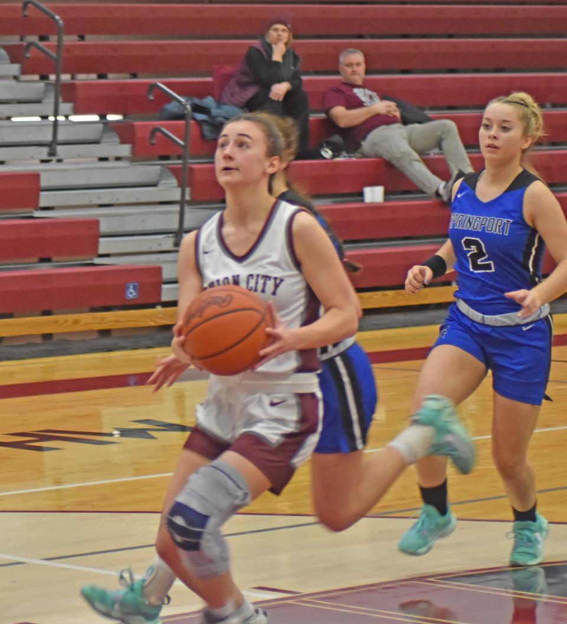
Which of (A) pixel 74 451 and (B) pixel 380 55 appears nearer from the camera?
(A) pixel 74 451

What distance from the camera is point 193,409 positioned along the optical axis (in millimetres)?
13221

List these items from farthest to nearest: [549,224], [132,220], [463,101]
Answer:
[463,101] → [132,220] → [549,224]

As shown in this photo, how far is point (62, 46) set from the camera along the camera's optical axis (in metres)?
20.4

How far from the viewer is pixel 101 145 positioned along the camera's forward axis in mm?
20170

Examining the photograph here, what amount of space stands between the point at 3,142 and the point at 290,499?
34.4 feet

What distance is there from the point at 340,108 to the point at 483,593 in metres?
14.1

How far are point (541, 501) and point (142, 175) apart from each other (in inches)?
442

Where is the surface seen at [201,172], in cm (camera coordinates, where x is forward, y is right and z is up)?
(1982, -68, 115)

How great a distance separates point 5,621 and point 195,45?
1580cm

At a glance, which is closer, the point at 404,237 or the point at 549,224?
the point at 549,224

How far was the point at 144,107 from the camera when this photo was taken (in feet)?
68.0

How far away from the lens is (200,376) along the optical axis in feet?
50.7

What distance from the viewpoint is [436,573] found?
7310mm

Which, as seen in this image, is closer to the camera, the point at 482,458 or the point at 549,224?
the point at 549,224

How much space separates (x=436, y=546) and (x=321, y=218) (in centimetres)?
170

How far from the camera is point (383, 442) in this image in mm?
11423

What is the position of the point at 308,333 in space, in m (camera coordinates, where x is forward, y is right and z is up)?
(5.87, 0.06, -0.05)

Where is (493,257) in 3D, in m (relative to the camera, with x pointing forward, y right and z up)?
(7.65, 0.67, 0.17)

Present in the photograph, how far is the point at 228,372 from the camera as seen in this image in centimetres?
573

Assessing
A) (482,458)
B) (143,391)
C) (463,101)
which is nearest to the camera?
(482,458)

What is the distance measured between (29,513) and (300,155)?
1205 cm

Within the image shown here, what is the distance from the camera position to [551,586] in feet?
22.7
